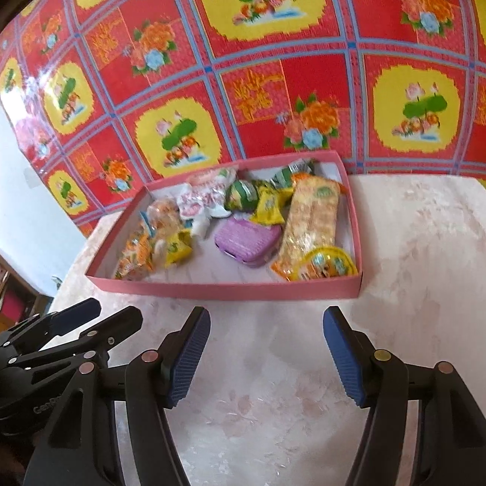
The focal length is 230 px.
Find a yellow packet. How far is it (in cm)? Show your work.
Pixel: (272, 199)
Edges: (265, 225), (276, 189)
Span in pixels = √((276 - 265)² + (225 - 189)²) = 38 px
Actual span ≈ 3.3 cm
Distance = focal length · actual span / span in pixels = 230 · 3.3 / 38 = 20.0 cm
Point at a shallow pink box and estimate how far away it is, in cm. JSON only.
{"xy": [212, 276], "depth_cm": 20.0}
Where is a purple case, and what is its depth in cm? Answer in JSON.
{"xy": [251, 243], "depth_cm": 19.0}
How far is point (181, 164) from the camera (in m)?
0.278
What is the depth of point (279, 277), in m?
0.184
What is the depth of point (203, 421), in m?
0.120
